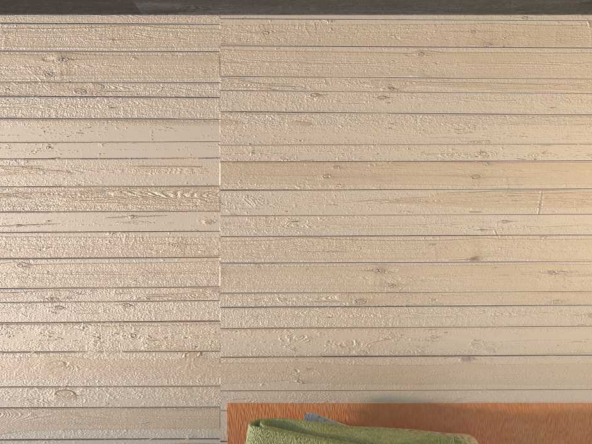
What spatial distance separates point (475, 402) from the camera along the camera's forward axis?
0.91 m

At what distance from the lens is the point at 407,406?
91cm

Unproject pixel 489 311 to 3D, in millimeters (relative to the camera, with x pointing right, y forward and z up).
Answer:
(314, 913, -146)

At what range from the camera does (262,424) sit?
2.65 ft

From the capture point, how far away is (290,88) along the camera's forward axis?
91 centimetres

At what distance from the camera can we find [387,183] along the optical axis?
0.91 metres

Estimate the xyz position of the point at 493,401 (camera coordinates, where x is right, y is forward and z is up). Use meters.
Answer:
(0.32, 0.91, -0.29)

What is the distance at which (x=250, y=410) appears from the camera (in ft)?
2.97

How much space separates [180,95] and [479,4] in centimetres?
49

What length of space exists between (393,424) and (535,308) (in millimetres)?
298

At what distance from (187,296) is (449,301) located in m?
0.42

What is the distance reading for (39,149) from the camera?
2.98 ft

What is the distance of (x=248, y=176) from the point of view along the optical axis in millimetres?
911

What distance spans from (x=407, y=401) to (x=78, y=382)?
0.54 meters

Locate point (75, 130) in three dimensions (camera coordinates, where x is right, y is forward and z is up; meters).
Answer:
(-0.36, 0.91, 0.15)

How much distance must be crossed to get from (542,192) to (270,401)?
56 centimetres

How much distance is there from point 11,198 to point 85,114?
18cm

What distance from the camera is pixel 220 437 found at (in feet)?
2.97
